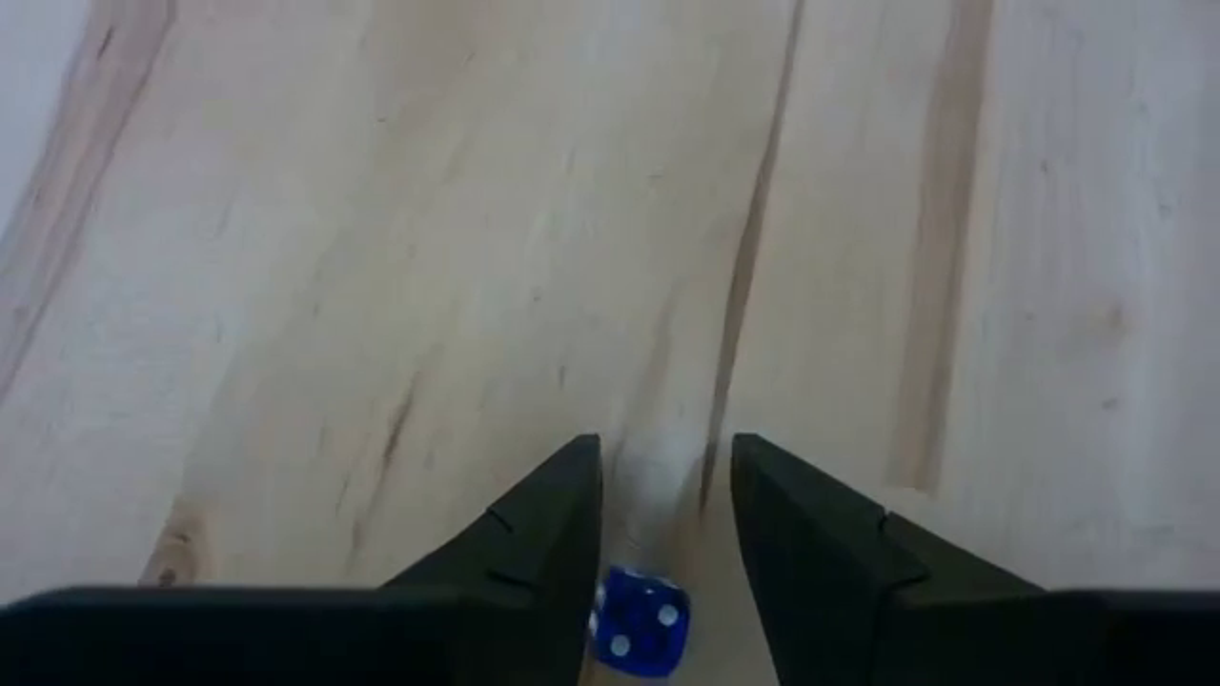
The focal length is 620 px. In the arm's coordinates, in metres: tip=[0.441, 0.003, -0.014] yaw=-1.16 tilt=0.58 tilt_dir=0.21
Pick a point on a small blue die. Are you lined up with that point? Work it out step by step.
Small blue die: pixel (641, 610)
Going straight down, the gripper lands at: (672, 456)
Gap right in the picture ≈ -0.006 m
Gap up in the picture ≈ -0.025 m
Picture right, in the arm's axes = (cos(yaw), sin(yaw)) = (cos(-1.16), sin(-1.16)) = (0.399, -0.917)
Picture up, in the arm's axes = (-sin(yaw), cos(yaw)) = (0.917, 0.399)
Move = gap right × picture right + gap up × picture up = -0.006 × (0.399, -0.917) + (-0.025) × (0.917, 0.399) = (-0.025, -0.004) m
New position = tip + move = (0.441, 0.003) + (-0.025, -0.004) = (0.416, -0.001) m
Length of the move = √((-0.025)² + (-0.004)²) = 0.025 m
Lined up (within 0.02 m)? 0.025 ≥ 0.02, so no
